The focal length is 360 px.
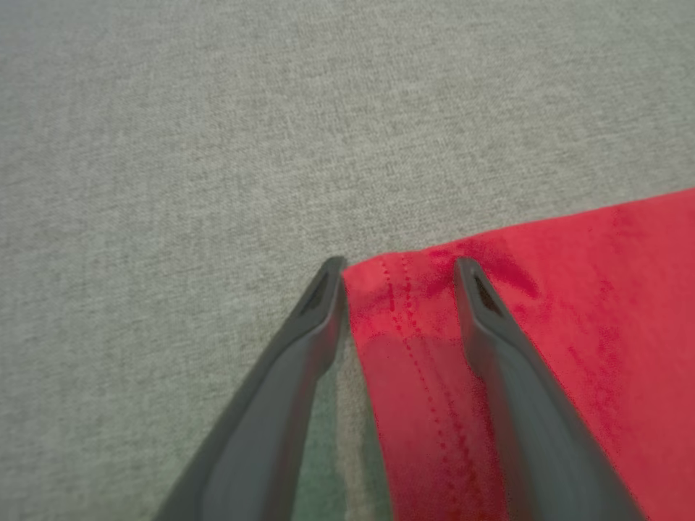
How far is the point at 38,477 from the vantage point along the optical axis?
0.316ft

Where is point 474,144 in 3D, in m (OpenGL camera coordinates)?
(0.042, 0.039, -0.112)

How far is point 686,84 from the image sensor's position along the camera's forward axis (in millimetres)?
111

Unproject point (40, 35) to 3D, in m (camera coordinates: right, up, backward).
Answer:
(-0.133, 0.097, -0.156)

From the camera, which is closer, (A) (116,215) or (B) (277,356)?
(B) (277,356)

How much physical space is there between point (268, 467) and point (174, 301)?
63 mm

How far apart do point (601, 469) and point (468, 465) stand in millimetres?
36

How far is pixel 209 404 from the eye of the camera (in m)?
0.096

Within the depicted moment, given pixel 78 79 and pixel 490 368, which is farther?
pixel 78 79

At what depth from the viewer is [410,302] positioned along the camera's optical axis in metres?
0.096

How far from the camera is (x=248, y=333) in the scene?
101 millimetres

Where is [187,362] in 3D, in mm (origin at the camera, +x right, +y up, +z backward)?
(-43, -27, -100)

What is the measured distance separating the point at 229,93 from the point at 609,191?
0.438ft

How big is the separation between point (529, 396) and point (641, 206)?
0.076 meters

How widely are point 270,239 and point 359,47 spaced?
83 mm

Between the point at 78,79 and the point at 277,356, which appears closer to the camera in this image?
the point at 277,356

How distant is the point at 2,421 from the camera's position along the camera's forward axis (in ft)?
0.335

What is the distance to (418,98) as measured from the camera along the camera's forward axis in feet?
0.394

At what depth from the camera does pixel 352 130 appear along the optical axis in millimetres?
118

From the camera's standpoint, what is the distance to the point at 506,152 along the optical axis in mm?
109
